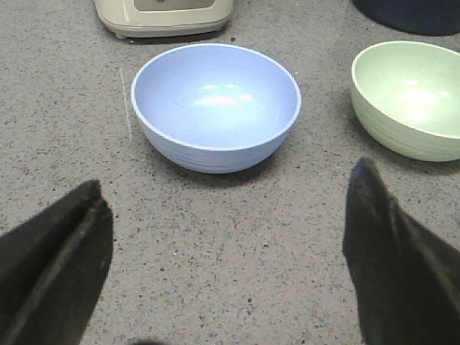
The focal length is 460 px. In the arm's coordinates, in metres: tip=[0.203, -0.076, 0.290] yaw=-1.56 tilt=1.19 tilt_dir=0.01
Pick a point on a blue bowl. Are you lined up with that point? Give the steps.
Blue bowl: at (217, 106)
Spot straight below the gripper: below the picture
Offset right in the picture ≈ -0.010 m
Offset up in the picture ≈ 0.248 m
Picture right, in the arm's axes = (cos(yaw), sin(yaw)) = (cos(-1.56), sin(-1.56)) = (0.011, -1.000)
Picture up, in the arm's axes = (-sin(yaw), cos(yaw)) = (1.000, 0.011)
Move = offset right * picture right + offset up * picture up = -0.010 * (0.011, -1.000) + 0.248 * (1.000, 0.011) = (0.248, 0.013) m
Goal = tip + move = (0.203, -0.076) + (0.248, 0.013) = (0.451, -0.063) m
Length of the move = sqrt(0.248^2 + 0.013^2) = 0.248 m
Lined up (within 0.02 m)? 0.248 >= 0.02, so no
